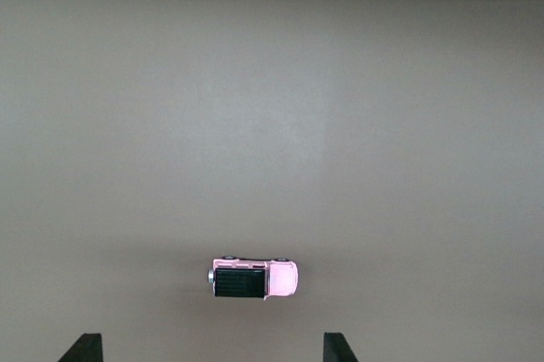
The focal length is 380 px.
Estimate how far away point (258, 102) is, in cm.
55.9
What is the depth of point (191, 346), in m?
0.586
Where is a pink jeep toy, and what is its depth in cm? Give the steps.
Location: (235, 277)
Opposite edges: (208, 275), (297, 279)
Apparent span = √((297 − 208)² + (279 − 275)²) = 89 px
Real span ≈ 13.0 cm
Distance = focal length × real span / apparent span = 380 × 13.0 / 89 = 55.5 cm
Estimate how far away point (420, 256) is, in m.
0.567
